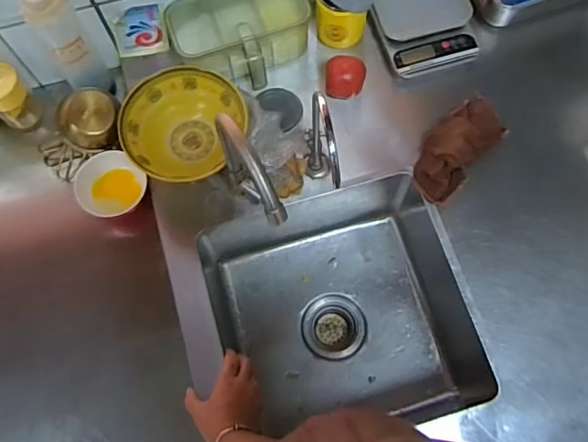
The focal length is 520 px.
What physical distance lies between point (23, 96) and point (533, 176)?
0.798 m

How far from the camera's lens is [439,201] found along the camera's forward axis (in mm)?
780

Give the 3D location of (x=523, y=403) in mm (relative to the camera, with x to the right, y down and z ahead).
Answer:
(310, 247, 698)

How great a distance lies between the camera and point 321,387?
89.6cm

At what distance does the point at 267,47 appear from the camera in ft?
2.658

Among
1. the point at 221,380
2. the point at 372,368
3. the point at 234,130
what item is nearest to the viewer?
the point at 234,130

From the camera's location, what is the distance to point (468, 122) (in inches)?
31.03

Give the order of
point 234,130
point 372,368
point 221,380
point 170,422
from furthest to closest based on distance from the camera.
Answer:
1. point 372,368
2. point 170,422
3. point 221,380
4. point 234,130

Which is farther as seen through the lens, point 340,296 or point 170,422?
point 340,296

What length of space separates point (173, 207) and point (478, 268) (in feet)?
1.529

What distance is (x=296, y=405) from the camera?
887 millimetres

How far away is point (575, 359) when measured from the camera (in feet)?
2.349

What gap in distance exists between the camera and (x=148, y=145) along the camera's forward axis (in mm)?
799

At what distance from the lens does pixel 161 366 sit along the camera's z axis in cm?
79.4

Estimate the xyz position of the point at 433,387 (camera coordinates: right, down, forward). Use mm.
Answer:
(238, 283, 881)

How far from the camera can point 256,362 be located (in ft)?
2.979

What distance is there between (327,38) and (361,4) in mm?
84

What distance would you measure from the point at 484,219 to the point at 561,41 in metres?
0.405

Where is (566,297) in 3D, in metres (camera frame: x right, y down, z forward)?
(0.389, 0.109, 0.738)

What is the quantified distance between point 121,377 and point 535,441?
0.592 metres

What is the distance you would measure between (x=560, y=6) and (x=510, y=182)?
0.359 m

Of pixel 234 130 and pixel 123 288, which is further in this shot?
pixel 123 288
